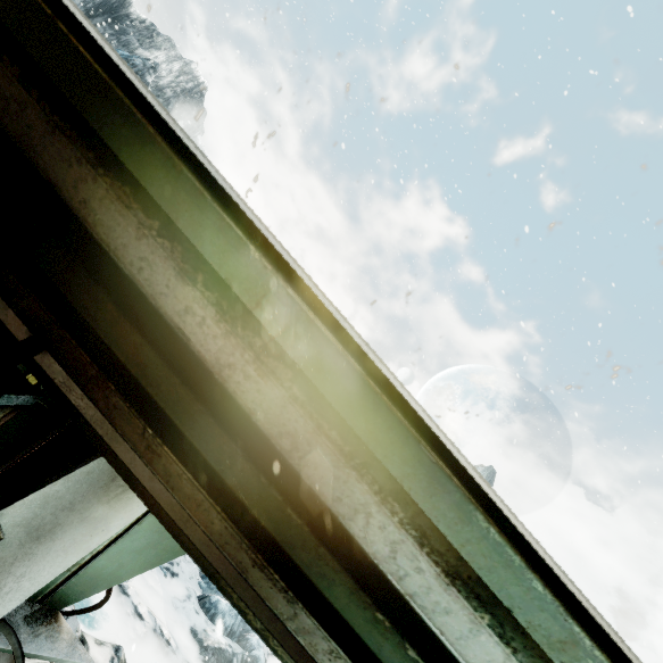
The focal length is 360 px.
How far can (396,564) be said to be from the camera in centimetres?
62

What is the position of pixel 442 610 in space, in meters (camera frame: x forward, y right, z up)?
(0.62, 0.18, -0.46)

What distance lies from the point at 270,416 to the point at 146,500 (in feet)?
1.33

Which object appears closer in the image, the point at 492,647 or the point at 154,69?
the point at 492,647

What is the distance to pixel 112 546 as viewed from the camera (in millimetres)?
1378

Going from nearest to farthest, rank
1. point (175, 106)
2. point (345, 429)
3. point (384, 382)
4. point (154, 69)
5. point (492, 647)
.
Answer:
point (384, 382), point (345, 429), point (492, 647), point (154, 69), point (175, 106)

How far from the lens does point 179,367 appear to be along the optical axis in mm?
635

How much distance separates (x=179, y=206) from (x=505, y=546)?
2.28 ft

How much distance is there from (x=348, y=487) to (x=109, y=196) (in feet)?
1.99

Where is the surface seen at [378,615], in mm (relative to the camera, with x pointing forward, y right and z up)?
(668, 82, -508)

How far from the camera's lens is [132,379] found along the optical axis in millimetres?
680

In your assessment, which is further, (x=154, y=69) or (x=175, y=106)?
(x=175, y=106)

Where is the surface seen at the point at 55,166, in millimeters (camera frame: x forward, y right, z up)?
(586, -459, 274)

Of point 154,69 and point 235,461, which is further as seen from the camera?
point 154,69

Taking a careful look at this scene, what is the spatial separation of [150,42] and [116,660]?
182 ft

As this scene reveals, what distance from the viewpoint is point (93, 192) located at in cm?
58

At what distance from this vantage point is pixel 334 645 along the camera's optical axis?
28.7 inches

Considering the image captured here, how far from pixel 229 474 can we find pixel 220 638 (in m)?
12.2

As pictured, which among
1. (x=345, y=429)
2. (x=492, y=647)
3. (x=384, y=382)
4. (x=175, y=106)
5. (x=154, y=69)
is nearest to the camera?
(x=384, y=382)

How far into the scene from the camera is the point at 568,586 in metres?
0.53

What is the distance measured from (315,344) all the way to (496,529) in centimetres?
38

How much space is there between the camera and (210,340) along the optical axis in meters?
0.60

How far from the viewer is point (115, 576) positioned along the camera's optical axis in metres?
1.44
